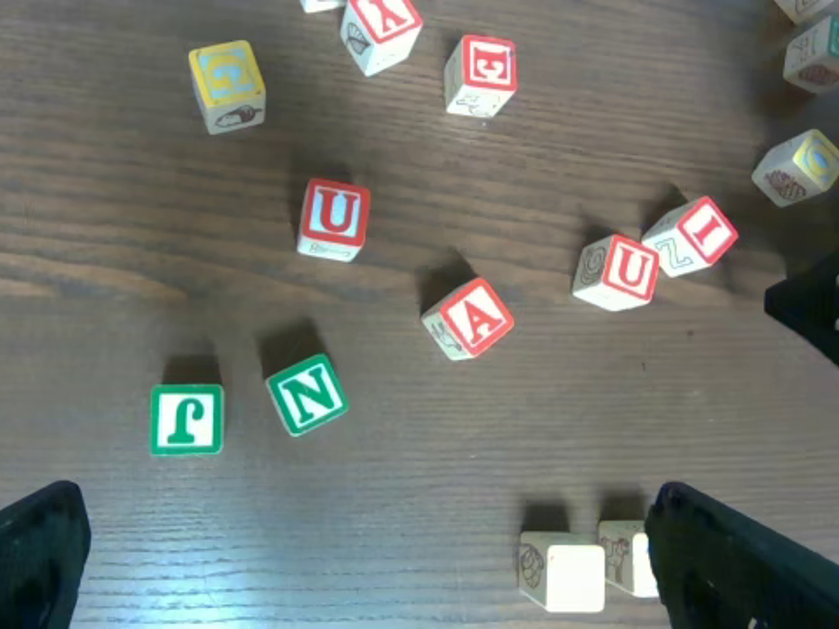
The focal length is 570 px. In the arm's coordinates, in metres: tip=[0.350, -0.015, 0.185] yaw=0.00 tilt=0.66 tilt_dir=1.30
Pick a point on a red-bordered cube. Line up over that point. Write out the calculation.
Red-bordered cube: pixel (336, 201)
Where the gripper would land: (278, 450)
Error right in the picture ≈ 0.020 m
Error up in the picture ≈ 0.118 m
Picture right, in the arm's axes = (cos(yaw), sin(yaw)) = (cos(0.00), sin(0.00)) = (1.000, 0.000)
Picture up, in the arm's axes = (-sin(yaw), cos(yaw)) = (0.000, 1.000)
Move = error right * picture right + error up * picture up = 0.020 * (1.000, 0.000) + 0.118 * (0.000, 1.000) = (0.020, 0.118) m
Goal = tip + move = (0.350, -0.015) + (0.020, 0.118) = (0.370, 0.103) m
Length of the move = sqrt(0.020^2 + 0.118^2) = 0.120 m
Lined up before the move (within 0.02 m)? 0.120 >= 0.02, so no
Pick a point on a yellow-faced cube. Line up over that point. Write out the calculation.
Yellow-faced cube: pixel (228, 81)
Where the gripper would land: (278, 450)
Error right in the picture ≈ -0.033 m
Error up in the picture ≈ 0.173 m
Picture right, in the arm's axes = (cos(yaw), sin(yaw)) = (cos(0.00), sin(0.00)) = (1.000, 0.000)
Picture up, in the arm's axes = (-sin(yaw), cos(yaw)) = (0.000, 1.000)
Move = error right * picture right + error up * picture up = -0.033 * (1.000, 0.000) + 0.173 * (0.000, 1.000) = (-0.033, 0.173) m
Goal = tip + move = (0.350, -0.015) + (-0.033, 0.173) = (0.317, 0.158) m
Length of the move = sqrt((-0.033)^2 + 0.173^2) = 0.176 m
Lined up before the move (within 0.02 m)? 0.176 >= 0.02, so no
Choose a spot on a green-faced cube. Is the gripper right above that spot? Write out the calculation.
Green-faced cube: pixel (306, 390)
Where the gripper would land: (278, 450)
Error right in the picture ≈ 0.009 m
Error up in the picture ≈ 0.028 m
Picture right, in the arm's axes = (cos(yaw), sin(yaw)) = (cos(0.00), sin(0.00)) = (1.000, 0.000)
Picture up, in the arm's axes = (-sin(yaw), cos(yaw)) = (0.000, 1.000)
Move = error right * picture right + error up * picture up = 0.009 * (1.000, 0.000) + 0.028 * (0.000, 1.000) = (0.009, 0.028) m
Goal = tip + move = (0.350, -0.015) + (0.009, 0.028) = (0.359, 0.013) m
Length of the move = sqrt(0.009^2 + 0.028^2) = 0.029 m
Lined up (within 0.02 m)? 0.029 >= 0.02, so no
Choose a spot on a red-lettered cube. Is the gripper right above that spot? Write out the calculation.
Red-lettered cube: pixel (694, 235)
Where the gripper would land: (278, 450)
Error right in the picture ≈ 0.219 m
Error up in the picture ≈ 0.117 m
Picture right, in the arm's axes = (cos(yaw), sin(yaw)) = (cos(0.00), sin(0.00)) = (1.000, 0.000)
Picture up, in the arm's axes = (-sin(yaw), cos(yaw)) = (0.000, 1.000)
Move = error right * picture right + error up * picture up = 0.219 * (1.000, 0.000) + 0.117 * (0.000, 1.000) = (0.219, 0.117) m
Goal = tip + move = (0.350, -0.015) + (0.219, 0.117) = (0.569, 0.102) m
Length of the move = sqrt(0.219^2 + 0.117^2) = 0.248 m
Lined up (within 0.02 m)? 0.248 >= 0.02, so no
